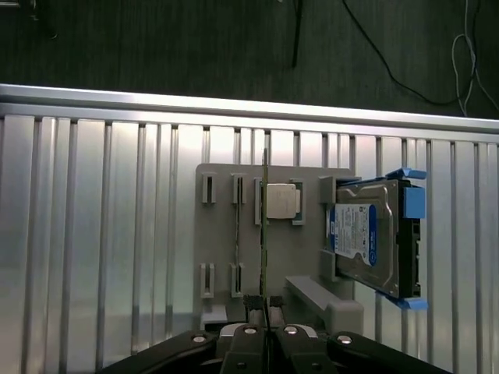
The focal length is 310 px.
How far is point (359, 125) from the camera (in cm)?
42.9
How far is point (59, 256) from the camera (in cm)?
35.7
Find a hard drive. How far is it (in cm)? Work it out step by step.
Position in the image: (375, 229)
Edge pixels: (376, 180), (376, 290)
Size in pixels = 290 − 180 = 110 px
Physical size ≈ 10.3 cm
Depth = focal length × physical size / size in pixels = 310 × 10.3 / 110 = 29.0 cm
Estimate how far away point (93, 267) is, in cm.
36.2
